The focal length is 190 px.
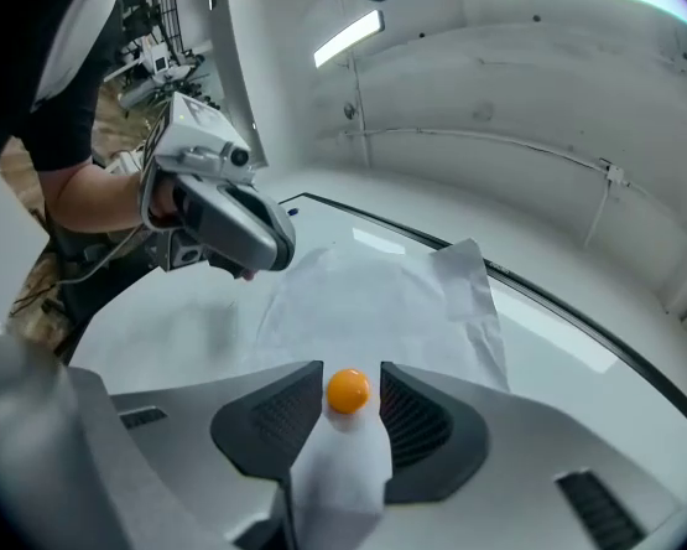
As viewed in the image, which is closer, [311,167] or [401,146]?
[401,146]

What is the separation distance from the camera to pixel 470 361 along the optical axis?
0.358ft

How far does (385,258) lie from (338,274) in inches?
2.36

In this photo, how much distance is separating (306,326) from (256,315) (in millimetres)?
67

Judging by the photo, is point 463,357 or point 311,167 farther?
point 311,167

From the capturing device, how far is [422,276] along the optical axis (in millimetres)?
182

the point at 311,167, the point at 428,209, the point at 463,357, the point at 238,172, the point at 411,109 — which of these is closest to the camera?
the point at 463,357

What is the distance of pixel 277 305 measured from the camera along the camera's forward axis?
194 mm

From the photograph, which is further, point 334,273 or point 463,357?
point 334,273

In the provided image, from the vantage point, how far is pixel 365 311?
6.66 inches

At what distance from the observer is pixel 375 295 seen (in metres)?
0.180

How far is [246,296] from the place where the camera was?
0.738 ft

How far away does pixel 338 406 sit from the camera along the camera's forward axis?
0.347ft

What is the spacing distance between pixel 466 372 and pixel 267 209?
0.202m

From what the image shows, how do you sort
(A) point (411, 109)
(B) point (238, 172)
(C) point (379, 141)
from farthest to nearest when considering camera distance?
(C) point (379, 141)
(A) point (411, 109)
(B) point (238, 172)

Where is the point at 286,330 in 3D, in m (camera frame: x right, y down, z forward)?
(-0.053, 0.051, 0.168)

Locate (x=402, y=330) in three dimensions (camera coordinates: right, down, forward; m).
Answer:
(0.049, 0.046, 0.147)

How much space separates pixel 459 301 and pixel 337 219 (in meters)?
0.265

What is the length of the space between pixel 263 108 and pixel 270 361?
377.1 centimetres

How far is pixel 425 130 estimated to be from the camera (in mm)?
1248

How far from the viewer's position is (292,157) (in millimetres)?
3037

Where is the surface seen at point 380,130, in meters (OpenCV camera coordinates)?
(0.361, -1.483, 1.608)

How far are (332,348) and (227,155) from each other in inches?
7.80
